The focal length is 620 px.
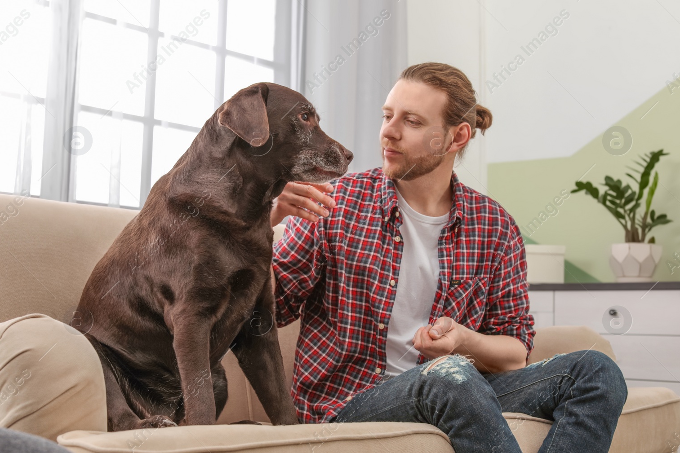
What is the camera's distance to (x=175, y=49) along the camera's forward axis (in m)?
2.56

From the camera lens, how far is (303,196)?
1349 millimetres

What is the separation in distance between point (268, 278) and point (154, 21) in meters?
1.65

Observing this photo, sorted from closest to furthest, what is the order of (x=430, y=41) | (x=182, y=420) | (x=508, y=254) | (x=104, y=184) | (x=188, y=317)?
(x=188, y=317) < (x=182, y=420) < (x=508, y=254) < (x=104, y=184) < (x=430, y=41)

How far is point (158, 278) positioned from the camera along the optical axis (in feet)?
3.72

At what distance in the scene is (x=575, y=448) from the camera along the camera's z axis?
1270 millimetres

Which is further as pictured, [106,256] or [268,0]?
[268,0]

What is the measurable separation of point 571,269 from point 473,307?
6.64 ft

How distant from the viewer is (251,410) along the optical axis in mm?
1693

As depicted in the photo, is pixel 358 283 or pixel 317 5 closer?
pixel 358 283

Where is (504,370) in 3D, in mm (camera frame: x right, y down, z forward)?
(413, 362, 1545)

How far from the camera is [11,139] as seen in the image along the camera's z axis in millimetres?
2103

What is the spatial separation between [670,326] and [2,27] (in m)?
2.75

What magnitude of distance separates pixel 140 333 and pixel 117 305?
68mm

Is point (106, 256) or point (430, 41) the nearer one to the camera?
point (106, 256)

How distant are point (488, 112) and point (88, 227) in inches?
48.9

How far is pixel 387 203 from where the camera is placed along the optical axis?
5.24 ft

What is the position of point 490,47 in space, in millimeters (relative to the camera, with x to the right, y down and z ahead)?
(927, -1101, 3793)

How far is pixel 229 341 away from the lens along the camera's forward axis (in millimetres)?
1221

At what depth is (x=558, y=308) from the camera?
2873 millimetres

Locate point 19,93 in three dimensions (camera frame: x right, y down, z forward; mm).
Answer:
(-1092, -453, 2117)

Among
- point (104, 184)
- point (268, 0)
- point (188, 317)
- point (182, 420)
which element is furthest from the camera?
point (268, 0)

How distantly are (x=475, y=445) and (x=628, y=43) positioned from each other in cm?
286
